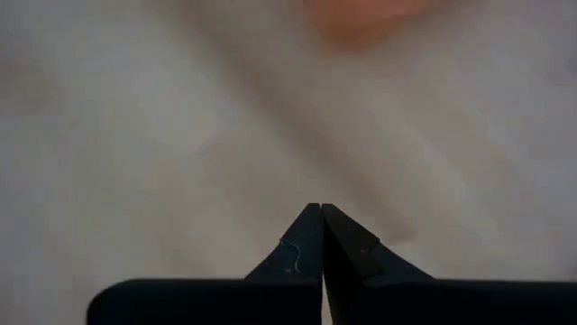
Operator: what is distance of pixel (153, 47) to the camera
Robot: The camera is 22.4 centimetres from pixel (153, 47).
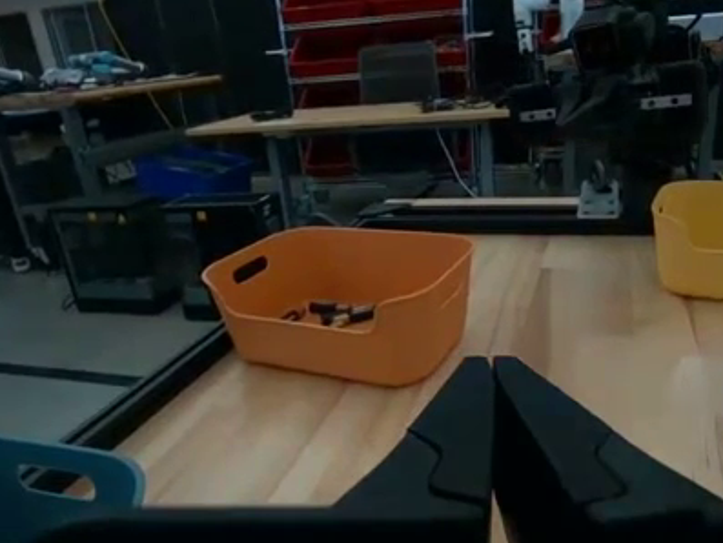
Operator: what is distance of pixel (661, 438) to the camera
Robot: The camera is 34.0 centimetres from pixel (661, 438).
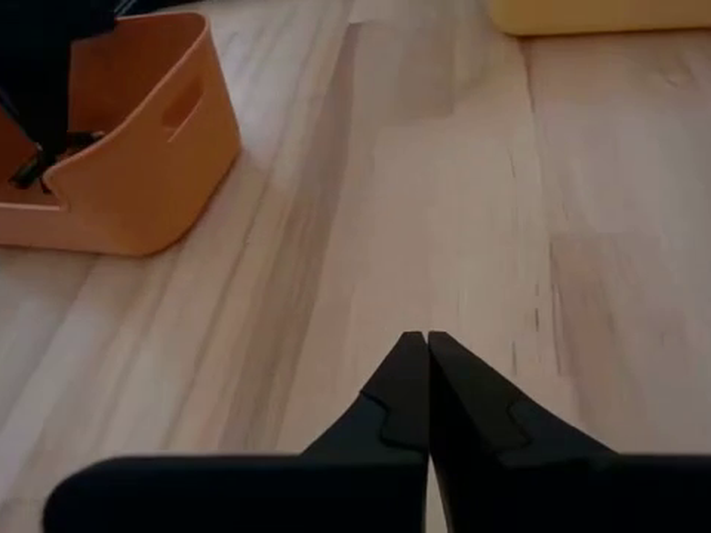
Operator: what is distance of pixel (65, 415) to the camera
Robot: The camera is 22.5 centimetres from pixel (65, 415).
